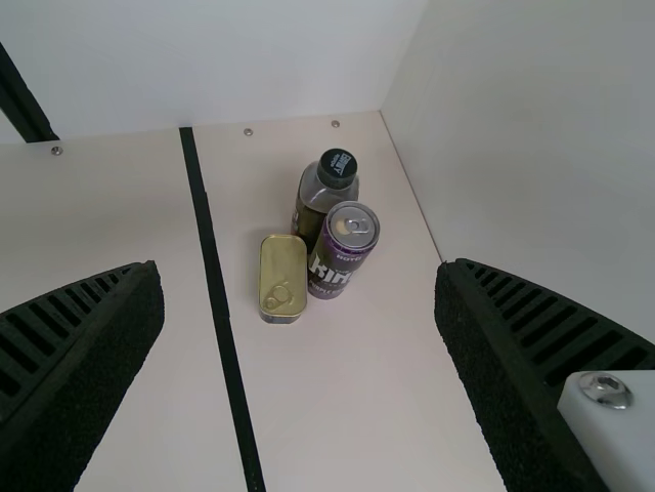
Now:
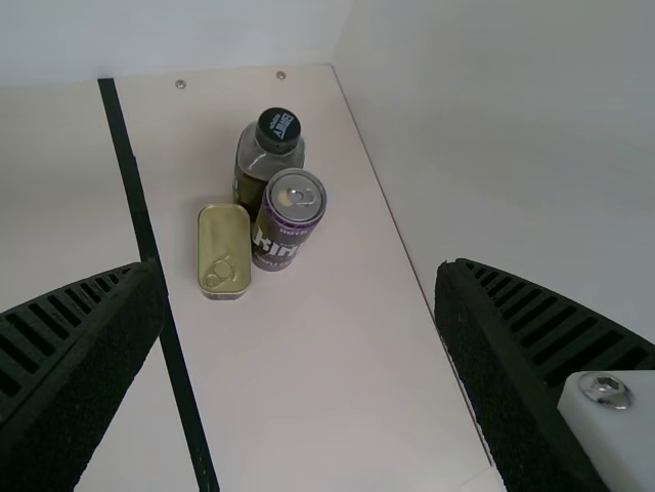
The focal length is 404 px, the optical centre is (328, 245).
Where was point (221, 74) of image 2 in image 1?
[283, 123]
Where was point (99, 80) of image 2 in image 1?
[180, 129]
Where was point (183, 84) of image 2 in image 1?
[250, 132]
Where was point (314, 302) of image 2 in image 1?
[363, 330]
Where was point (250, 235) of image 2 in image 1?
[306, 263]
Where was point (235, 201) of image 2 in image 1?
[294, 233]
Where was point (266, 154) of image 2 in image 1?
[326, 188]
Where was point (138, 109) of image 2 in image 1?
[211, 152]
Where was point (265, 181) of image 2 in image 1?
[324, 213]
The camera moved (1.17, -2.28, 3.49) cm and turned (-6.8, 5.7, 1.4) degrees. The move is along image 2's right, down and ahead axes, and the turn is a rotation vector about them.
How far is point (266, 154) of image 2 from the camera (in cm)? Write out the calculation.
Same point in image 1: (326, 188)
Lens distortion: small
Corrected for the turn = (326, 188) rotated by (6.8, -5.7, -1.4) degrees = (283, 138)
Disparity in x = 283 - 266 = 17 px
Pixels from centre = 283 - 328 = -45 px
Depth = (focal length * move right - pixels from centre * move ahead) / disparity = (404 * 1.17 - (-45) * 3.49) / 17 = (472.68 - (-157.05)) / 17 = 629.73 / 17 = 37.0 cm
